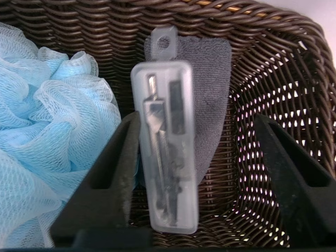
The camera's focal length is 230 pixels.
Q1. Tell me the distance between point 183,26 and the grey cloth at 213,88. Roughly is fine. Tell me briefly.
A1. A string stretched from point 183,26 to the grey cloth at 213,88 would measure 0.05 metres.

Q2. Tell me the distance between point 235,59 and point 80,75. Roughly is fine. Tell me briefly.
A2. A string stretched from point 235,59 to point 80,75 would measure 0.14 metres.

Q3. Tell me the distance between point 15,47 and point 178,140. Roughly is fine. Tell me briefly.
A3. A string stretched from point 15,47 to point 178,140 would measure 0.10 metres.

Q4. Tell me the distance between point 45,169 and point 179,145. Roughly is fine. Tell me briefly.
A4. A string stretched from point 45,169 to point 179,145 would measure 0.08 metres.

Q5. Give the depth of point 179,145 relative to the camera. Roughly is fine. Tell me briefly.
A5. The distance between the lens and point 179,145 is 0.15 metres.

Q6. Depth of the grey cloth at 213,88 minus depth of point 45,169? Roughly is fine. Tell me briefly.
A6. In this image, the grey cloth at 213,88 is behind point 45,169 by roughly 0.06 metres.

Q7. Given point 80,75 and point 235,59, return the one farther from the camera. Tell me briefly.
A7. From the camera's viewpoint, the farther of point 80,75 and point 235,59 is point 235,59.

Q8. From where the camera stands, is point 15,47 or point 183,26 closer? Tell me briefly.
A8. Comparing point 15,47 and point 183,26, the smaller distance from the camera belongs to point 15,47.

